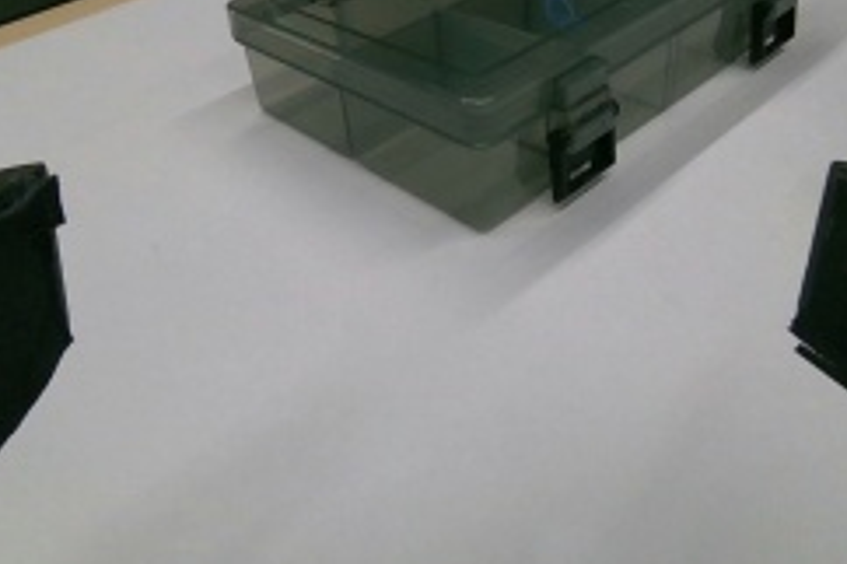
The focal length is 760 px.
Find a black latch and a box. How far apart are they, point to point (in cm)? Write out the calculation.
Black latch: at (586, 110), depth ≈ 22.8 cm
Box: at (575, 26), depth ≈ 23.9 cm
Offset in the image plane ≈ 2.8 cm
Depth offset = 23.9 − 22.8 = 1.1 cm
Distance = √(offset in the image plane² + depth offset²) = √(2.8² + 1.1²) = 3.0 cm
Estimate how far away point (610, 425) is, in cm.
17.2
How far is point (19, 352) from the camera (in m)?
0.083
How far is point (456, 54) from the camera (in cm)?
26.0
